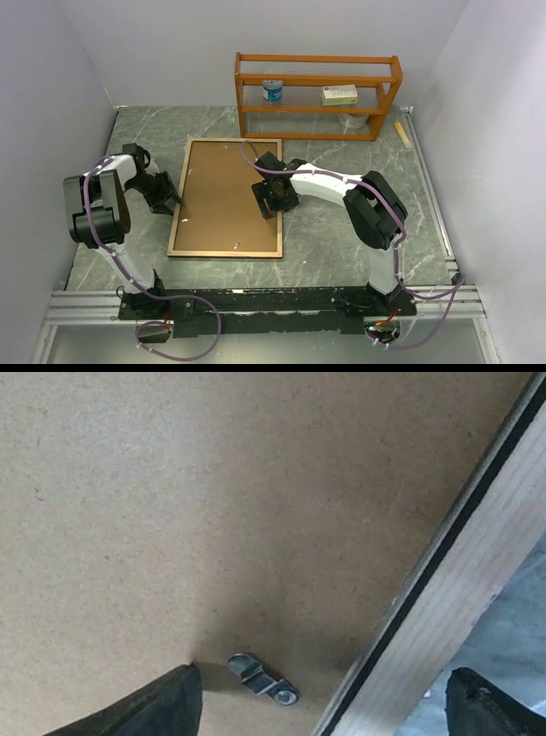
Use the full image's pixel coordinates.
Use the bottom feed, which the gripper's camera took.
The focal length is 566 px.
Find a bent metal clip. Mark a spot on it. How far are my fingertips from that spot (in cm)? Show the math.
Where the fingertips would meet: pixel (323, 678), depth ~ 14.9 cm
Bent metal clip: pixel (262, 678), depth ~ 15.7 cm
Forward = object depth - fingertip depth = 15.7 - 14.9 = 0.8 cm
Right of the fingertips ~ -1.7 cm
Down from the fingertips ~ 0.1 cm
Total distance = sqrt(forward**2 + right**2 + down**2) = sqrt(0.8**2 + (-1.7)**2 + 0.1**2) = 1.9 cm
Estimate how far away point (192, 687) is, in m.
0.140
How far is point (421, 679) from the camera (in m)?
0.138
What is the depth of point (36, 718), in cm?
18.2
